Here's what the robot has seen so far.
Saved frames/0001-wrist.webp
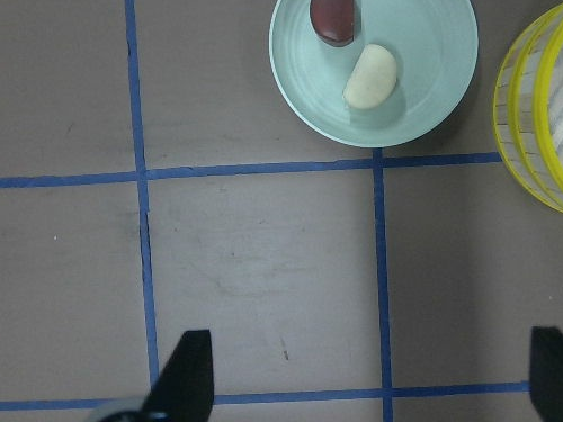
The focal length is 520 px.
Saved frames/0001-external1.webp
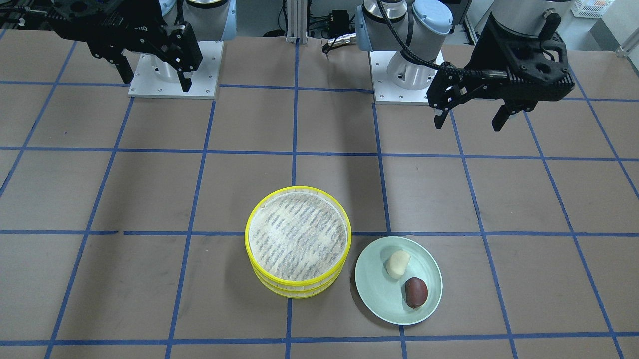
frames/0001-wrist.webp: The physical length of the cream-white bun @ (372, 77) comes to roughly 6 cm.
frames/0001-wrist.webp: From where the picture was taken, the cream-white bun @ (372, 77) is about 48 cm away.
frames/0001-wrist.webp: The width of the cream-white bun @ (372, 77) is 4 cm.
